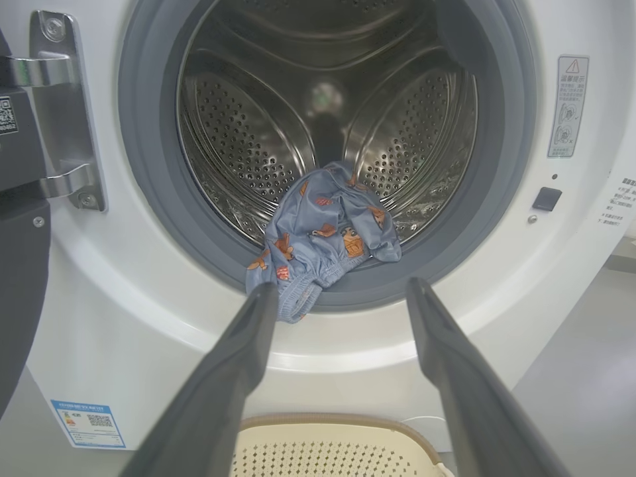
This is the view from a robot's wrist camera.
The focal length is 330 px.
The depth at the surface at (320, 71) is 49.8 centimeters.
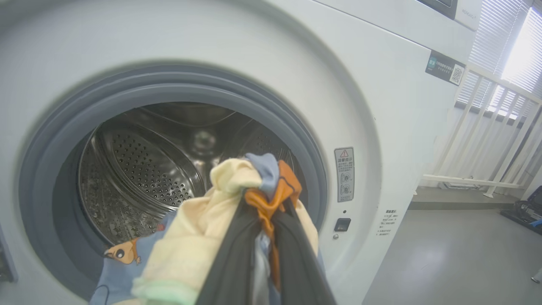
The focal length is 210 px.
The depth at the surface at (480, 160) is 143.5 centimeters.
